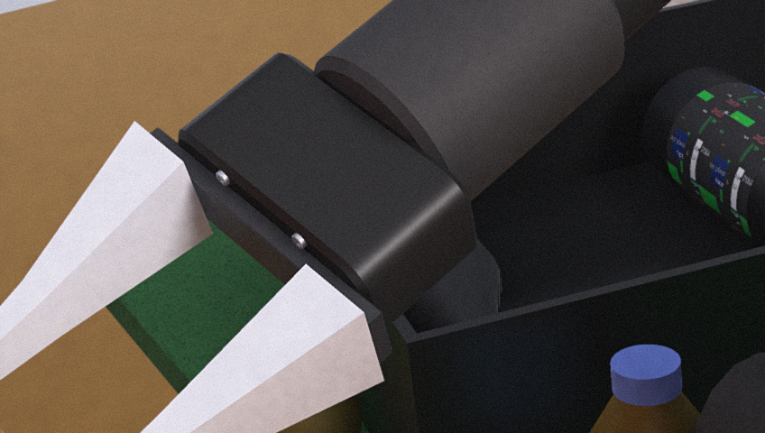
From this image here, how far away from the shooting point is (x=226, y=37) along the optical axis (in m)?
4.562

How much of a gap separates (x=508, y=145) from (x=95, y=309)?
0.433 ft

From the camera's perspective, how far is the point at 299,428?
83.9 cm

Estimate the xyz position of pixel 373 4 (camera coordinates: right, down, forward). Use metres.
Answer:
(-0.028, -0.635, 4.679)

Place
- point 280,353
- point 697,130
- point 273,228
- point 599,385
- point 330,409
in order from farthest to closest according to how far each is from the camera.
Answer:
1. point 697,130
2. point 330,409
3. point 599,385
4. point 273,228
5. point 280,353

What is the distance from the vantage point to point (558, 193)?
3.828 ft

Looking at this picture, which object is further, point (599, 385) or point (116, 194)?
point (599, 385)

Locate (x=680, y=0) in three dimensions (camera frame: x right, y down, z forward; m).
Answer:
(0.767, -0.556, 4.011)

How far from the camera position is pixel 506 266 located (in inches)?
41.96

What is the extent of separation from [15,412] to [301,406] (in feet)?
7.705

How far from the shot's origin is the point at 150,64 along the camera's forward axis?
4415 mm

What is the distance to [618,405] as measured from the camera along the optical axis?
2.211 feet

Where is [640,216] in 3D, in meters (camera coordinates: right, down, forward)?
(0.184, 0.000, 1.112)

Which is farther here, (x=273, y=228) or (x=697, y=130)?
(x=697, y=130)

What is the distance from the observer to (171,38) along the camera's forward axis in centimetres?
462.5

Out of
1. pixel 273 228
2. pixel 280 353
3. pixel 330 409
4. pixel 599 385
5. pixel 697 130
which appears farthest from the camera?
pixel 697 130

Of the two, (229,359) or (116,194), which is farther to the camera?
(116,194)

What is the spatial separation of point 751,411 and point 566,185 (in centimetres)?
56.3

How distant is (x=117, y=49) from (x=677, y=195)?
3.628m

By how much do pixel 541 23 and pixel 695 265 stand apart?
1.133 ft

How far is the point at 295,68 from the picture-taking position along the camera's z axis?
469mm

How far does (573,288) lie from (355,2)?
12.387 feet

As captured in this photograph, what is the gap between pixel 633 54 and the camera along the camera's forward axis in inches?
45.77
